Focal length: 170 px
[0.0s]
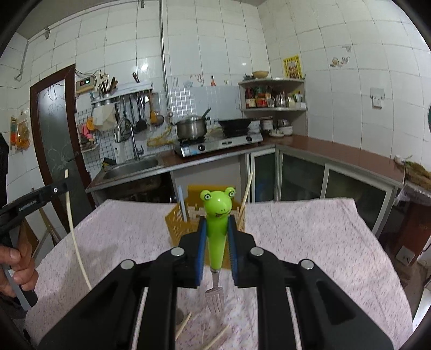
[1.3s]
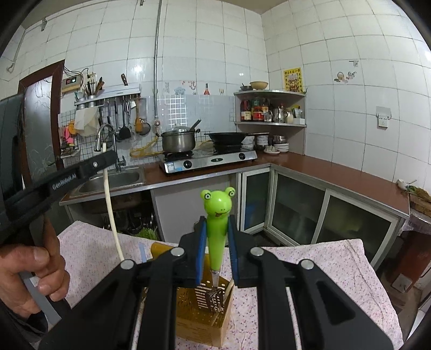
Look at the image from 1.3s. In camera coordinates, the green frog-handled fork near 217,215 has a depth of 4.6 in.
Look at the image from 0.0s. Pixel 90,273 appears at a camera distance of 11.3 in.
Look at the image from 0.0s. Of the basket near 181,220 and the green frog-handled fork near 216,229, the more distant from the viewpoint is the basket.
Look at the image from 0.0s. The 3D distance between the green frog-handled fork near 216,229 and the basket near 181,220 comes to 8.3 in.
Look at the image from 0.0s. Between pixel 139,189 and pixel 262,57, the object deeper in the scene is pixel 262,57.
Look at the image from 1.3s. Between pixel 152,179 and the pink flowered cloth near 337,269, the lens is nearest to the pink flowered cloth near 337,269.
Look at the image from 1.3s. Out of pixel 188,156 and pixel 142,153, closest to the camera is pixel 188,156.
